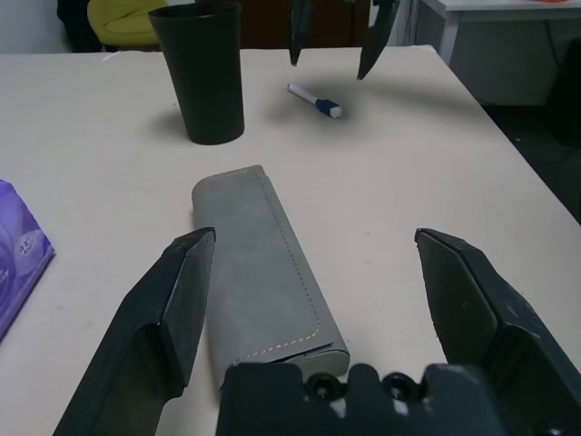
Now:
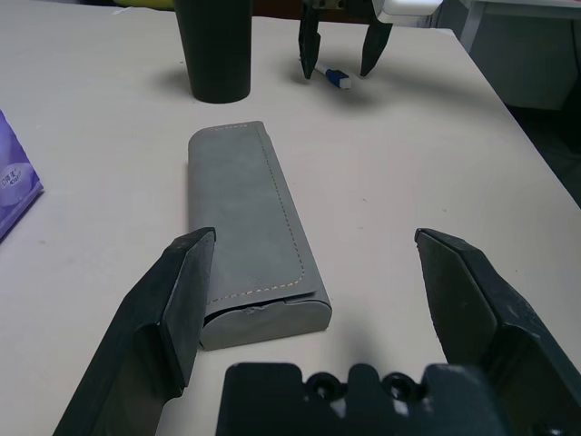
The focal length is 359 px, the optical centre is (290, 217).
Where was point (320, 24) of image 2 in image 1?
[307, 50]
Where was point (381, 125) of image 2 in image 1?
[375, 153]
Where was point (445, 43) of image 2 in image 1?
[426, 58]
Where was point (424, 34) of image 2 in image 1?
[406, 52]
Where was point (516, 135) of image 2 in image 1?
[507, 151]
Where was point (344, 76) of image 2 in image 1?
[334, 105]
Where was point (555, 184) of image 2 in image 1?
[550, 199]
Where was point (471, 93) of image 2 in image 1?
[458, 110]
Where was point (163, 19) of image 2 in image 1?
[152, 61]
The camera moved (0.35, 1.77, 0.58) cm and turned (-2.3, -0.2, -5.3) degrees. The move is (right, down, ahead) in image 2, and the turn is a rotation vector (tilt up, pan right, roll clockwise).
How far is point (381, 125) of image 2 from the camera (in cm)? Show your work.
Match in image 1: (375, 153)
Lens distortion: small
With the camera's turn undone = (375, 153) rotated by (2.3, 0.2, 5.3) degrees = (383, 146)
Disparity in y = 146 − 125 = 21 px
Pixels from centre = 146 − 217 = -71 px
Depth = (focal length × move down − pixels from centre × move ahead) ÷ disparity = (359 × 1.77 − (-71) × 0.58) ÷ 21 = (635.43 − (-41.18)) ÷ 21 = 676.61 ÷ 21 = 32.2 cm
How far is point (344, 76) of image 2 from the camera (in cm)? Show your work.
Match in image 1: (334, 105)
Lens distortion: small
With the camera's turn undone = (334, 105) rotated by (2.3, 0.2, 5.3) degrees = (347, 94)
Disparity in y = 94 − 76 = 18 px
Pixels from centre = 94 − 217 = -123 px
Depth = (focal length × move down − pixels from centre × move ahead) ÷ disparity = (359 × 1.77 − (-123) × 0.58) ÷ 18 = (635.43 − (-71.34)) ÷ 18 = 706.77 ÷ 18 = 39.3 cm
